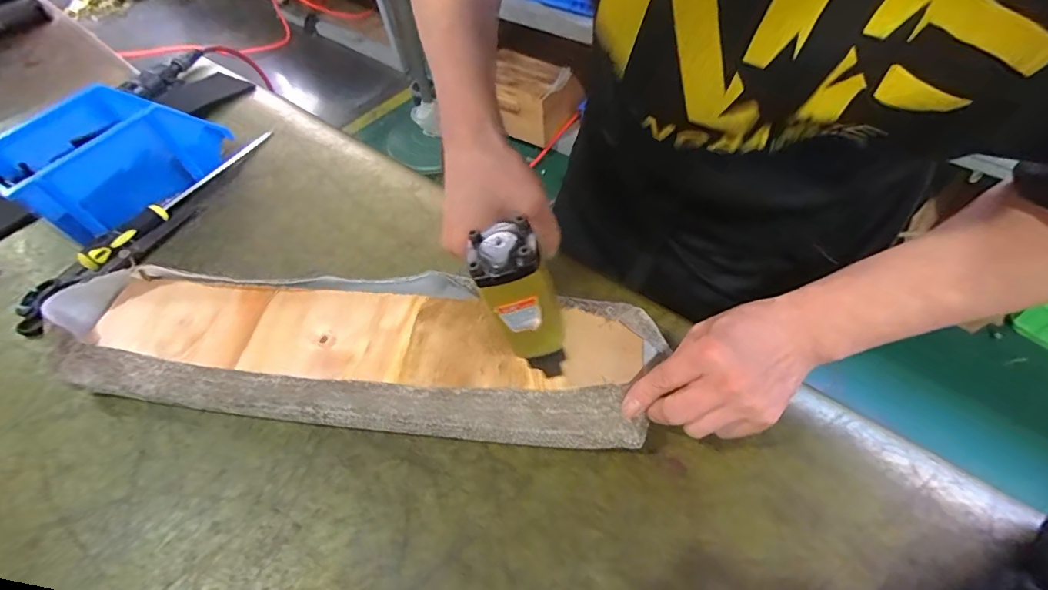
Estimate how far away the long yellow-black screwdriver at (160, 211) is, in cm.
62.5
